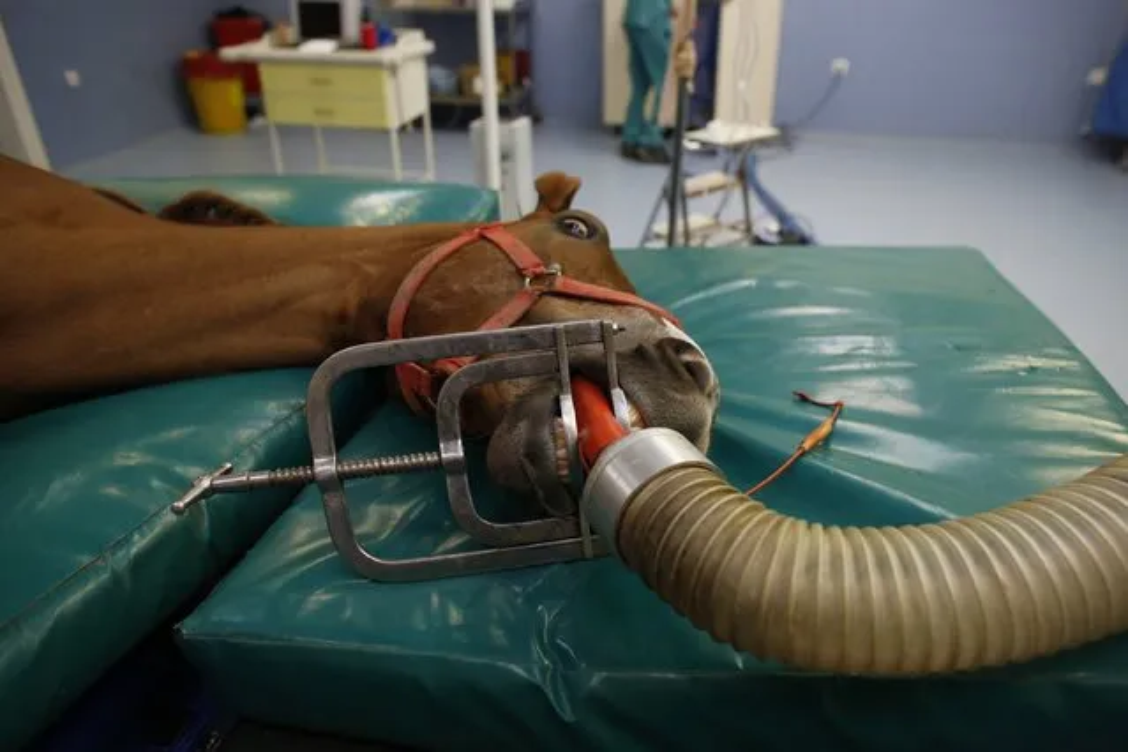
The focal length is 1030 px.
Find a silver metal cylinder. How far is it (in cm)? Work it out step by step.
Pixel: (632, 473)
Edge pixels: (585, 514), (684, 436)
Size in pixels = √((684 - 585)² + (514 - 436)²) = 126 px
Real size ≈ 9.0 cm
Depth = focal length · real size / size in pixels = 1030 · 9.0 / 126 = 73.6 cm
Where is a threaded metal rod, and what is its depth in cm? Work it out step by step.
Pixel: (300, 477)
Edge pixels: (173, 505), (442, 459)
Size in pixels = √((442 - 173)² + (505 - 459)²) = 273 px
Real size ≈ 21.4 cm
Depth = focal length · real size / size in pixels = 1030 · 21.4 / 273 = 80.7 cm
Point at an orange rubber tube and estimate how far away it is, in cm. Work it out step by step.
Pixel: (594, 421)
Edge pixels: (585, 378), (594, 463)
Size in pixels = √((594 - 585)² + (463 - 378)²) = 85 px
Real size ≈ 6.6 cm
Depth = focal length · real size / size in pixels = 1030 · 6.6 / 85 = 80.0 cm
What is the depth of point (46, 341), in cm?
105.7
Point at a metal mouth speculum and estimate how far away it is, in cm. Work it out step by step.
Pixel: (451, 451)
Edge pixels: (175, 511), (624, 398)
Size in pixels = √((624 - 175)² + (511 - 398)²) = 463 px
Real size ≈ 36.5 cm
Depth = focal length · real size / size in pixels = 1030 · 36.5 / 463 = 81.2 cm
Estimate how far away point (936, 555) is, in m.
0.670
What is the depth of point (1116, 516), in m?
0.693
